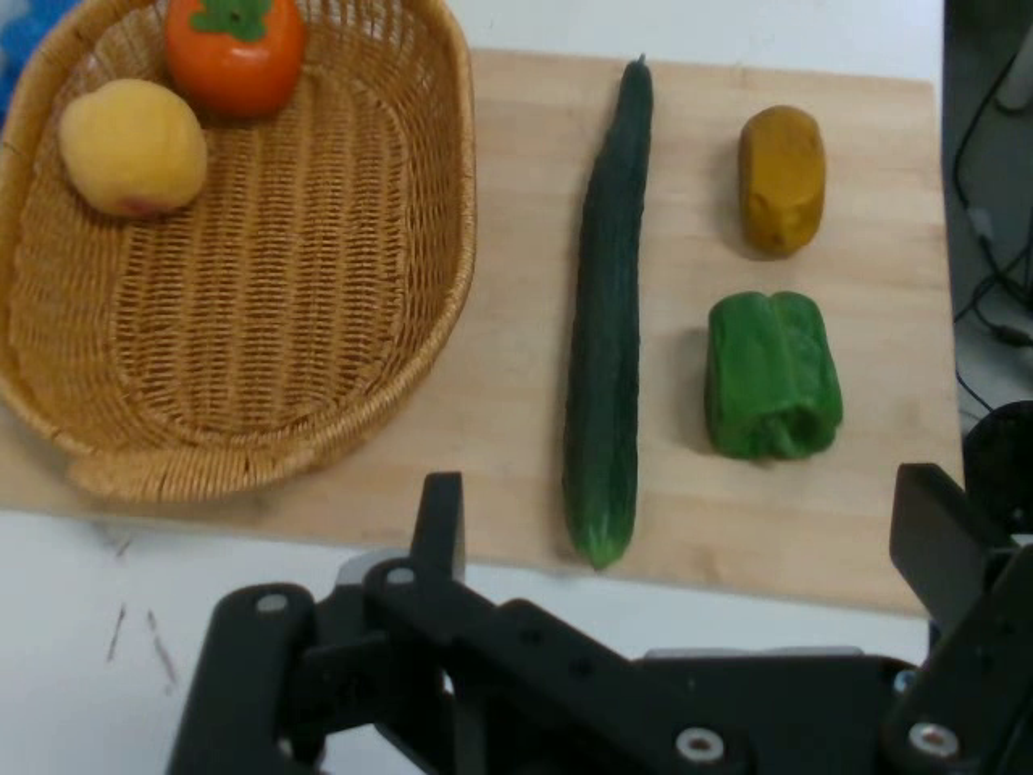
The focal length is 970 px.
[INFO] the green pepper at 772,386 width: 2.5 inches.
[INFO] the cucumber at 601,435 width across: 1.4 inches.
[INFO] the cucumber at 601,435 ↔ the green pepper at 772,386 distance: 3.5 inches.
